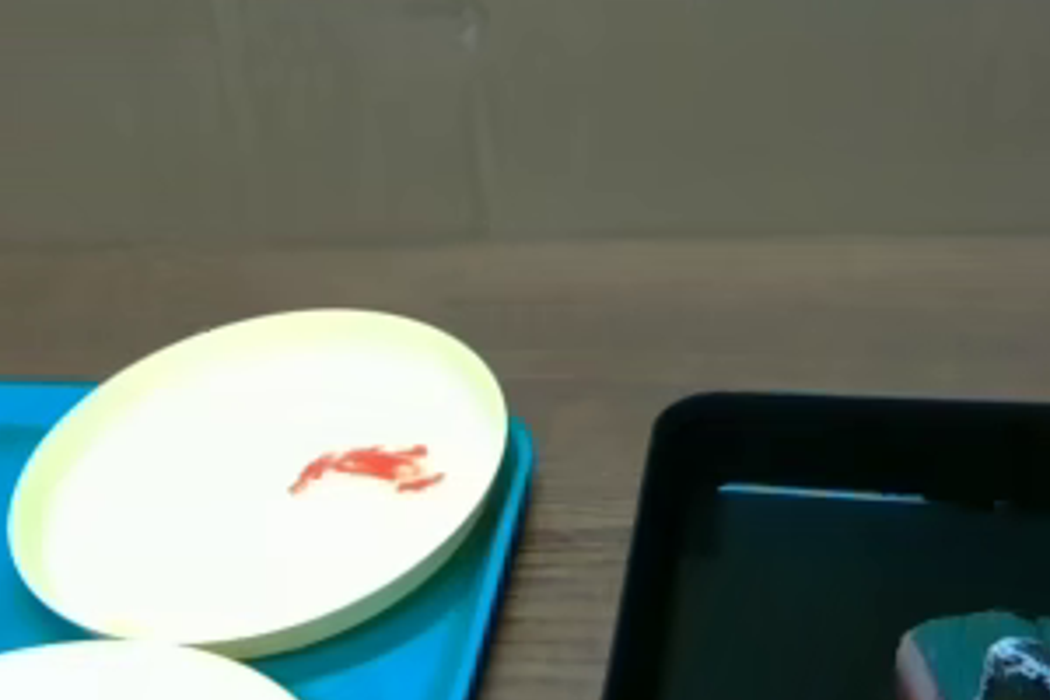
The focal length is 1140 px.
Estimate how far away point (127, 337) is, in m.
0.600
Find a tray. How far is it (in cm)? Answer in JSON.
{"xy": [383, 680], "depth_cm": 34.4}
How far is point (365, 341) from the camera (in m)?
0.487
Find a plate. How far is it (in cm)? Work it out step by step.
Position in the image: (250, 488)
Opposite edges: (11, 548), (507, 424)
Apparent span = sqrt((507 - 11)^2 + (548 - 424)^2) = 511 px
Physical span ≈ 18.2 cm
Distance = focal length * physical span / apparent span = 1140 * 18.2 / 511 = 40.6 cm
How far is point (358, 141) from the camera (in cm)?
65.5
